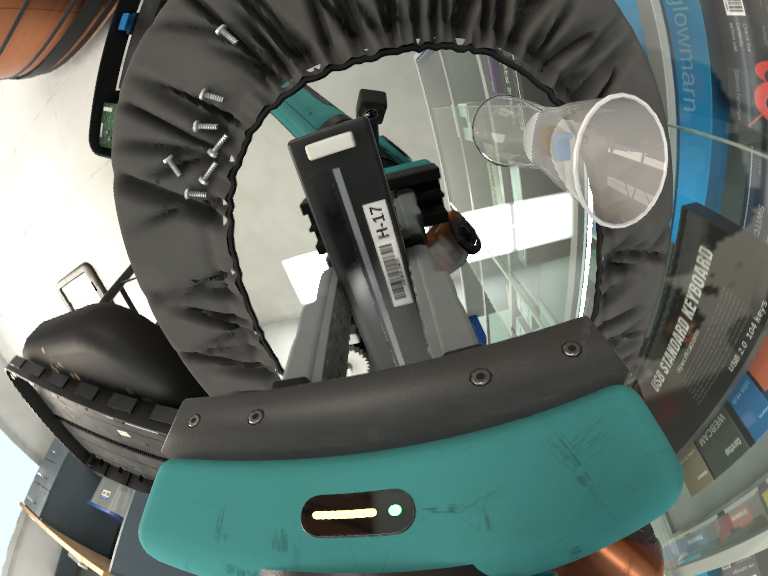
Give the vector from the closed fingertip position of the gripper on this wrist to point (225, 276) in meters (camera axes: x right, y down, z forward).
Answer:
(-0.086, 0.001, 0.006)

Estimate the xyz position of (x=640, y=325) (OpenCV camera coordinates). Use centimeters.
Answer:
(21.4, 3.1, 19.5)

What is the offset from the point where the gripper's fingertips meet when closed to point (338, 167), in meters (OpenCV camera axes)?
(-0.014, -0.038, -0.044)

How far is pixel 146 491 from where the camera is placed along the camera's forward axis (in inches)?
13.99

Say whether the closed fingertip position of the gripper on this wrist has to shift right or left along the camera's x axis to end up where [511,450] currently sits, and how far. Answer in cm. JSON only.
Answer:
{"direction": "right", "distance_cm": 2.3}

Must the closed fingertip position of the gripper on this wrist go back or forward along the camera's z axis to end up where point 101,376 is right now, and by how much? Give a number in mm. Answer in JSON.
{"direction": "forward", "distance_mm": 74}

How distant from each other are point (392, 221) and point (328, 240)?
0.089 feet

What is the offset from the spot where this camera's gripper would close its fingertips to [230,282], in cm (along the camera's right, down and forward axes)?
(-8.2, 0.4, 0.4)

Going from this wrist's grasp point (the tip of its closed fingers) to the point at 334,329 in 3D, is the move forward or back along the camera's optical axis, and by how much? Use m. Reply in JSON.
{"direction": "back", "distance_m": 0.042}

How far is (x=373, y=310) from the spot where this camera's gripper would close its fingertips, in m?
0.020

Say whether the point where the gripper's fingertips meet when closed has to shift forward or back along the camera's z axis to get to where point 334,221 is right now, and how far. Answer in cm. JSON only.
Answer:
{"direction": "back", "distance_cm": 3.3}

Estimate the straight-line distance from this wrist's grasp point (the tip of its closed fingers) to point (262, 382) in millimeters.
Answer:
122

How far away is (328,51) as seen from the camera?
10.3 centimetres

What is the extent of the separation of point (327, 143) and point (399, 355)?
0.355ft

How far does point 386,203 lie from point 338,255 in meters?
0.030

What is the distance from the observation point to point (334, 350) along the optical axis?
0.106 m

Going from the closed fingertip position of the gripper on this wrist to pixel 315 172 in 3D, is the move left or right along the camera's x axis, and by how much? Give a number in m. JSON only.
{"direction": "left", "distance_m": 0.023}

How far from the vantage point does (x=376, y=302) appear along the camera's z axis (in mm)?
141

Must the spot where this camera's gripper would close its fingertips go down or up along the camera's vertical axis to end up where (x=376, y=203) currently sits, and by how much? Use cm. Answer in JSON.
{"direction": "up", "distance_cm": 2.6}

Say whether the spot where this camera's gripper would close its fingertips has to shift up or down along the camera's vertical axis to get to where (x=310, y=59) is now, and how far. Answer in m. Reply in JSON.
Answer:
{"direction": "up", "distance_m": 0.091}
